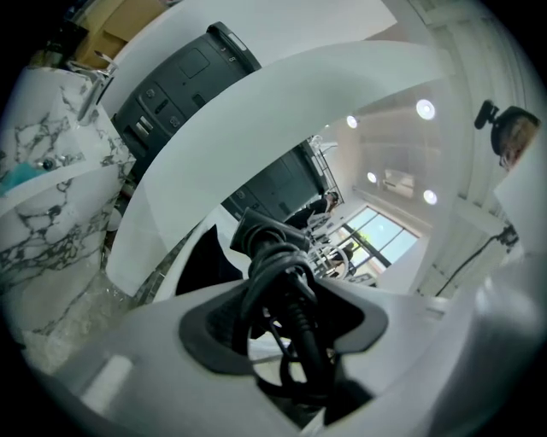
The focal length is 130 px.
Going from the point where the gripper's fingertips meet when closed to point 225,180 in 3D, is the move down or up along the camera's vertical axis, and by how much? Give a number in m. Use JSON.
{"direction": "up", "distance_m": 0.151}

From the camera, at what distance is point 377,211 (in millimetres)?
5657

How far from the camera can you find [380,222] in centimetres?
534.3

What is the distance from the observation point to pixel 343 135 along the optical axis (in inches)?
196.01

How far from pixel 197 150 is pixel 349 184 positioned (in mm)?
7583

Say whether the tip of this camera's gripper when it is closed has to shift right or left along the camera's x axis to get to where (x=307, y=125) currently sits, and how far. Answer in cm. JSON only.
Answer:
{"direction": "right", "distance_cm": 6.5}

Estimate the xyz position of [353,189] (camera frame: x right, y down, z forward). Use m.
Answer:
(4.231, -1.571, 6.660)

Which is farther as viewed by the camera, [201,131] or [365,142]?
[365,142]

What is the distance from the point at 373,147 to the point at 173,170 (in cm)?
668.1

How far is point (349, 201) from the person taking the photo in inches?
273.01

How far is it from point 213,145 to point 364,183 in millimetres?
7815

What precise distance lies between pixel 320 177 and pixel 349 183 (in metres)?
6.854

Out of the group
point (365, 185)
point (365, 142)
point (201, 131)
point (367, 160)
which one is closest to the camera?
point (201, 131)

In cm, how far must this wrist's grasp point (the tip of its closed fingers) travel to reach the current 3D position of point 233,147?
31.2

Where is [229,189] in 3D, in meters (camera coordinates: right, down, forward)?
(-0.134, -0.075, 0.332)

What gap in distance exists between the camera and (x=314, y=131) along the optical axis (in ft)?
0.978

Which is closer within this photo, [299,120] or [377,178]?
[299,120]

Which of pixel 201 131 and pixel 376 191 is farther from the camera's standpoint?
pixel 376 191

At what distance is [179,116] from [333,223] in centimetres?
724.9

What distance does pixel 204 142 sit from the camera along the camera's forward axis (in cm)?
26.8

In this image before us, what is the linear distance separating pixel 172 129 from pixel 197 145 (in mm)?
427

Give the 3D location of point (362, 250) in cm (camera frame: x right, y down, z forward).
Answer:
(378.4, 149.8, 513.5)

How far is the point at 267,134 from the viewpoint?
0.937ft

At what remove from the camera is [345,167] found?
5.903 m

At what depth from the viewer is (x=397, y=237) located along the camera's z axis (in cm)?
440.0

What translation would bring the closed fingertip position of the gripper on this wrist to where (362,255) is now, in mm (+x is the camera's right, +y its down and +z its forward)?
(3701, 1642, 4892)

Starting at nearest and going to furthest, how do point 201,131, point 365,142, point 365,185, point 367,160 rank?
point 201,131 → point 365,142 → point 367,160 → point 365,185
